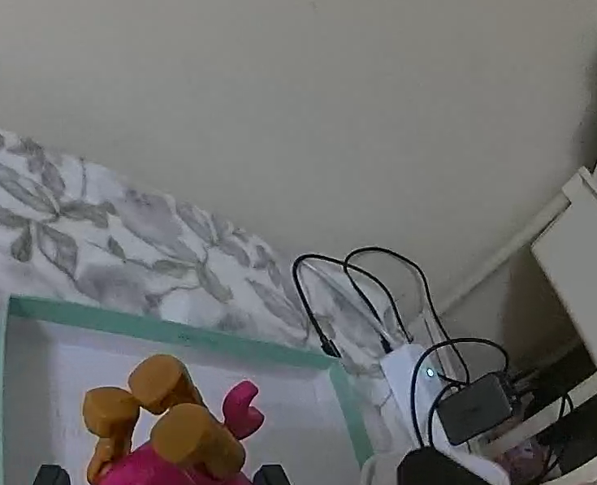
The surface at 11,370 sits 20 cm from the camera.
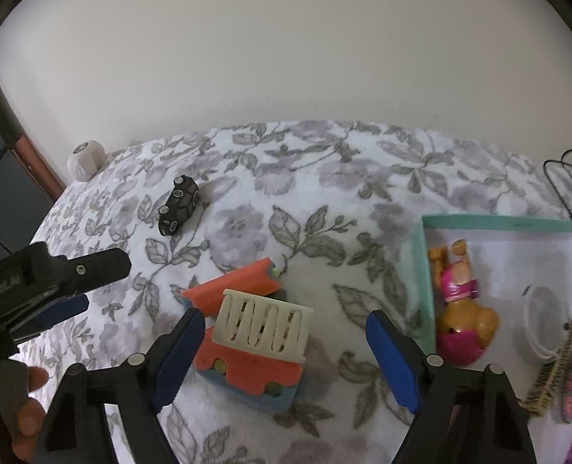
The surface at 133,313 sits 19 cm from the camera.
